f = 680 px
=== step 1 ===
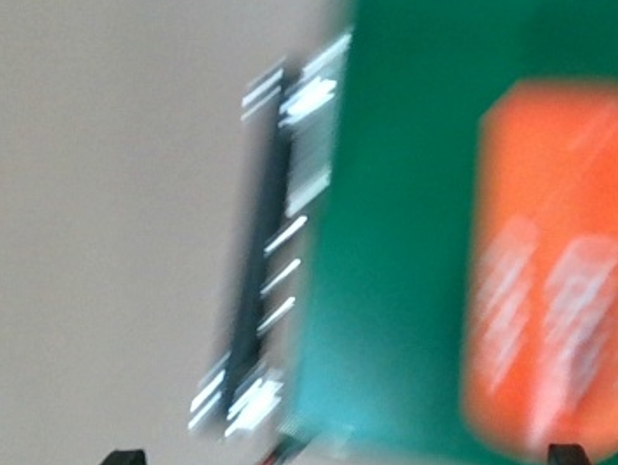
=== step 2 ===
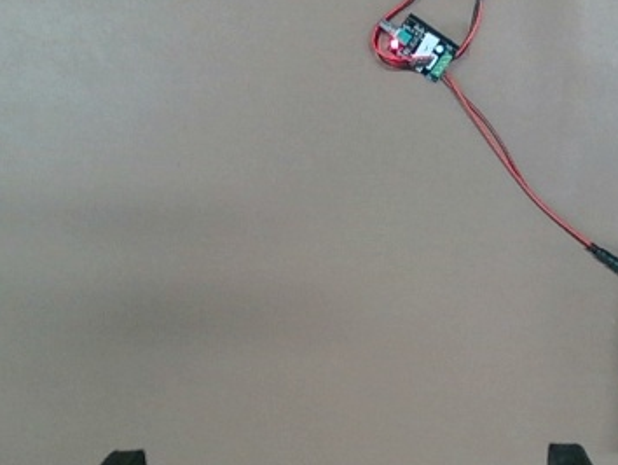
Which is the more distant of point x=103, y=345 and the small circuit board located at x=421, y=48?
Point x=103, y=345

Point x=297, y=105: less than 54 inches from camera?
Yes

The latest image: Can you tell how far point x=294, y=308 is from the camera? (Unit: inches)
Approximately 23.5 inches

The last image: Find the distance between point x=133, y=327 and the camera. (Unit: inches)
Approximately 24.4 inches

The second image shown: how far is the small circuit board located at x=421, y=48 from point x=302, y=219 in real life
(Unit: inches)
Approximately 6.8 inches

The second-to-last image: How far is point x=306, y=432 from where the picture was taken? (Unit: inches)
Approximately 9.0 inches

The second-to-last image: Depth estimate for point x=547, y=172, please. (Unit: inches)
Approximately 6.2 inches

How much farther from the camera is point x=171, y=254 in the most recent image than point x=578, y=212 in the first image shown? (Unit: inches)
17.6 inches

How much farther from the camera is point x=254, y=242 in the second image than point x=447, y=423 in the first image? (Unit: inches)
14.9 inches

